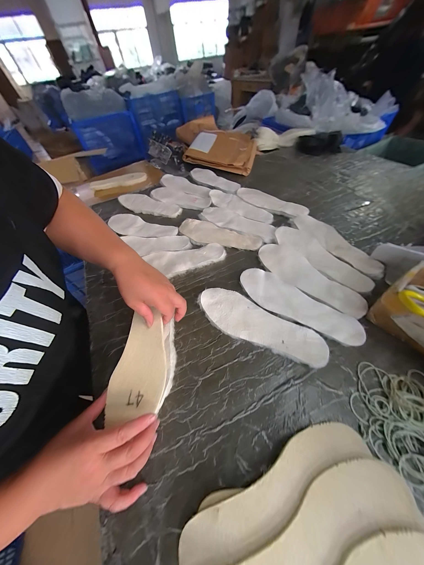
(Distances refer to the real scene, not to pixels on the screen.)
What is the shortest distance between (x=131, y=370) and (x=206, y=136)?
1079mm

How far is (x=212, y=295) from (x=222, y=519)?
0.314m

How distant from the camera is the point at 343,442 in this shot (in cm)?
24.3

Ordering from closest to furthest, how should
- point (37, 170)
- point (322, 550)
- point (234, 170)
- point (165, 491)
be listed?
point (322, 550), point (165, 491), point (37, 170), point (234, 170)

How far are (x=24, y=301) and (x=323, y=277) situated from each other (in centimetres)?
51.3

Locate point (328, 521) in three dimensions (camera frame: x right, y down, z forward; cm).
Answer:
(12.7, 26.1, 19.5)

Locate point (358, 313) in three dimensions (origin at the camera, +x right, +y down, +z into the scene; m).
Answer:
(0.290, 0.062, 0.354)

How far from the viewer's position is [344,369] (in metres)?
0.310

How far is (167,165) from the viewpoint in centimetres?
88.7

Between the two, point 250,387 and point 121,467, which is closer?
point 121,467

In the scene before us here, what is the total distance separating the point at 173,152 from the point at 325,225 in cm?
70.1

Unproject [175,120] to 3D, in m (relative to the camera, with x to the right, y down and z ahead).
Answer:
(-0.452, -1.979, 2.184)

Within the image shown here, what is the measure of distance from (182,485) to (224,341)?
0.666 feet

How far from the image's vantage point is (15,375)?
0.188 meters

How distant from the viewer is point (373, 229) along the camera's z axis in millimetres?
518

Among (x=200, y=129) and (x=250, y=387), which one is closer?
(x=250, y=387)

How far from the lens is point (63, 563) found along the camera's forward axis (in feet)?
2.168

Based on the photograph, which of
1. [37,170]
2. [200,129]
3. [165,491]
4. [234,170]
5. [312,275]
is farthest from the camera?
[200,129]

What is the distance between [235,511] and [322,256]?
1.579 feet

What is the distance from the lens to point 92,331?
15.03 inches

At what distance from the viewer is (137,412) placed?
0.265 m

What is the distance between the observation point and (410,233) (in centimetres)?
48.9

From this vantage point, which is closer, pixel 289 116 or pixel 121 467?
pixel 121 467
